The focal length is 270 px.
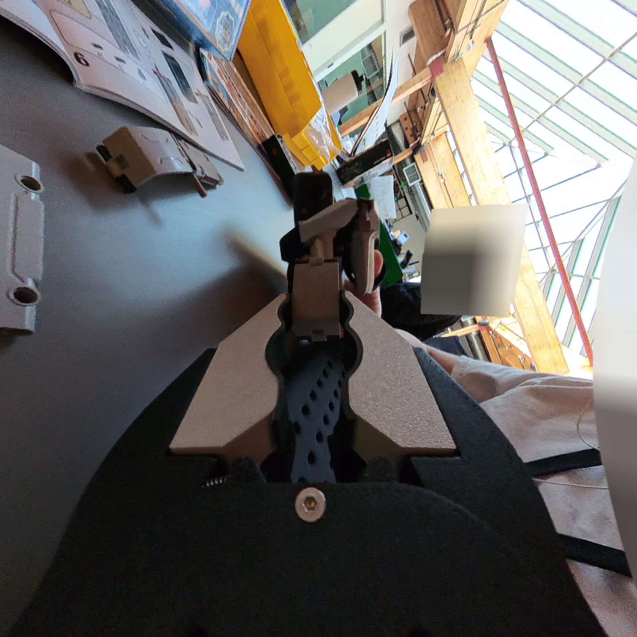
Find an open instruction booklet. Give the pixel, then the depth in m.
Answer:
[138,72], 0.186 m

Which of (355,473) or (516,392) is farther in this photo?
(516,392)

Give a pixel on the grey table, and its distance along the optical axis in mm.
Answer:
[138, 262], 141 mm

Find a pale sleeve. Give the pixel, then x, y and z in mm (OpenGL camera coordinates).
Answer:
(524, 413), at (234, -109, -304)

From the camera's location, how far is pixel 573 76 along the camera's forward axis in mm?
4845

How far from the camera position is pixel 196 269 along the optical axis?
7.07 inches

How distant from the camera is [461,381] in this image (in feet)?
1.308

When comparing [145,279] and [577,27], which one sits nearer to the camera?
[145,279]

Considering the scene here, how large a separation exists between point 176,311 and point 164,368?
1.40 inches

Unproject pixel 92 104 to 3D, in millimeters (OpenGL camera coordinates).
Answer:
(-129, 123, -153)

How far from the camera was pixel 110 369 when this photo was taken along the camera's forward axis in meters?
0.110

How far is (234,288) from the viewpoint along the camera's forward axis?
21.2cm

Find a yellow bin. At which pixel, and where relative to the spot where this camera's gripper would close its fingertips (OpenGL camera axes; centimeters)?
[282,82], offset (-6.6, 42.5, -34.5)

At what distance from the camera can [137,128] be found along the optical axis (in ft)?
0.464

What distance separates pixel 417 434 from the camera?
0.218ft

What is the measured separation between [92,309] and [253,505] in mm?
111

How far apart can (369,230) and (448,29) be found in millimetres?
7002

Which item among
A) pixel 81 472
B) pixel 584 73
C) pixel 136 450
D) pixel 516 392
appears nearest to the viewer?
pixel 136 450

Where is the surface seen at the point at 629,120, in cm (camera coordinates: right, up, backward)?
(539.7, 343.6, -463.2)

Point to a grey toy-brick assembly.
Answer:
[315, 300]

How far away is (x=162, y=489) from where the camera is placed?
56 mm

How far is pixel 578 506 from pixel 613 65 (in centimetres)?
741.1
